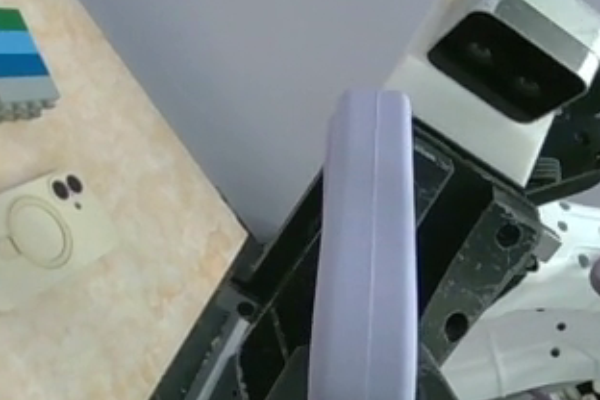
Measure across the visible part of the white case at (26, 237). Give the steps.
Actual span ≈ 7.5 cm
Edge pixels: (1, 193), (54, 285)
Span in pixels = √((54 - 1)² + (285 - 193)²) = 106 px
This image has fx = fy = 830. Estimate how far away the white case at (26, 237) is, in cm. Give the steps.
Depth = focal length × actual span / span in pixels = 830 × 7.5 / 106 = 58.7 cm
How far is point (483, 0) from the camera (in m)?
0.229
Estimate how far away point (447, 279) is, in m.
0.261
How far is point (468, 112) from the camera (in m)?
0.267
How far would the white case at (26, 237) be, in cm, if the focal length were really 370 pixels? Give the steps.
Depth = focal length × actual span / span in pixels = 370 × 7.5 / 106 = 26.2 cm
